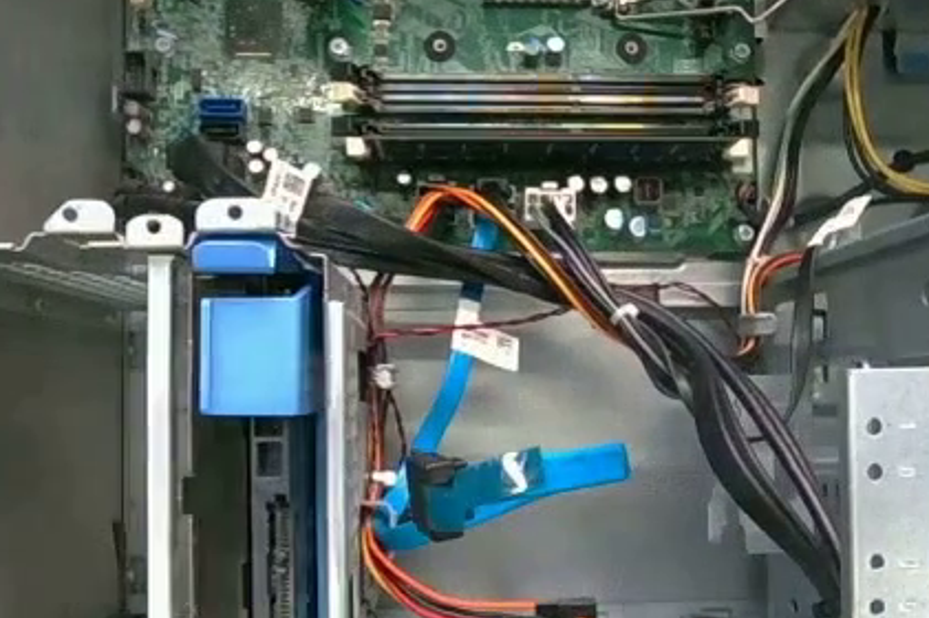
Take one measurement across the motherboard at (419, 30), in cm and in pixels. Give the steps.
True size ≈ 24.3 cm
Opposite edges: (129, 21), (757, 42)
Size in pixels = √((757 − 129)² + (42 − 21)²) = 628 px
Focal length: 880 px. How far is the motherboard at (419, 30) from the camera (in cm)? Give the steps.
Distance = focal length × true size ÷ size in pixels = 880 × 24.3 ÷ 628 = 34.1 cm
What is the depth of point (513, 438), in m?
0.35
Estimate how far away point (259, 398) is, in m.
0.19
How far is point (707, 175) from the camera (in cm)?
34.2
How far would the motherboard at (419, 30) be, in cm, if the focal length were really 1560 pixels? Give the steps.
Distance = focal length × true size ÷ size in pixels = 1560 × 24.3 ÷ 628 = 60.4 cm
